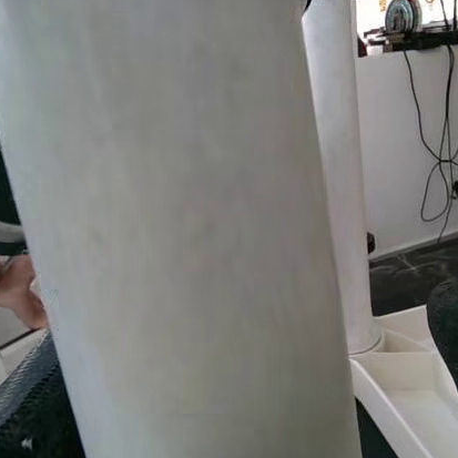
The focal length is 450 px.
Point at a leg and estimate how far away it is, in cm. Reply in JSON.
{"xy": [177, 264], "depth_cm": 5.4}
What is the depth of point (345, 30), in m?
0.292
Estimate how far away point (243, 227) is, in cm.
5.5
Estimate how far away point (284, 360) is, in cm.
5.7
